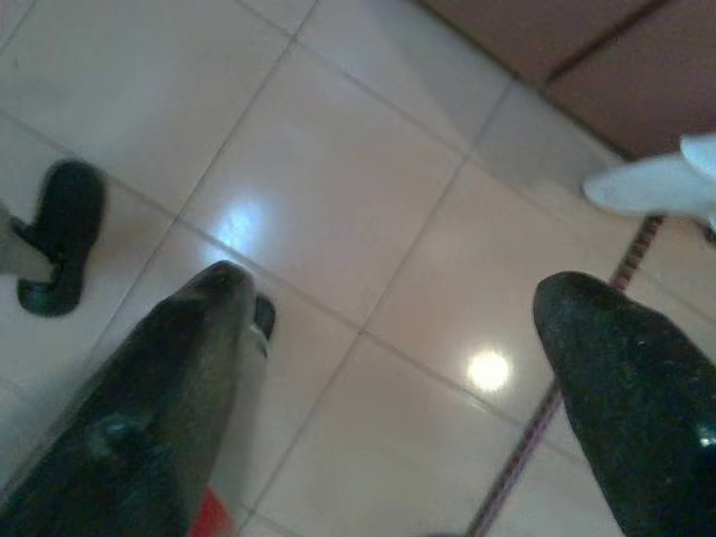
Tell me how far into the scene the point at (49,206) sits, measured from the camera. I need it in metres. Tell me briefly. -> Somewhere near 0.569 m.
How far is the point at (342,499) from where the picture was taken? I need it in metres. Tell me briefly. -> Approximately 0.639 m.
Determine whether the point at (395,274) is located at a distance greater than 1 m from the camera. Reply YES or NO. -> NO
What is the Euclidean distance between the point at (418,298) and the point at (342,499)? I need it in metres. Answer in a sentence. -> The distance is about 0.307 m.
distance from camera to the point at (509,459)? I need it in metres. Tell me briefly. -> Approximately 0.661 m.
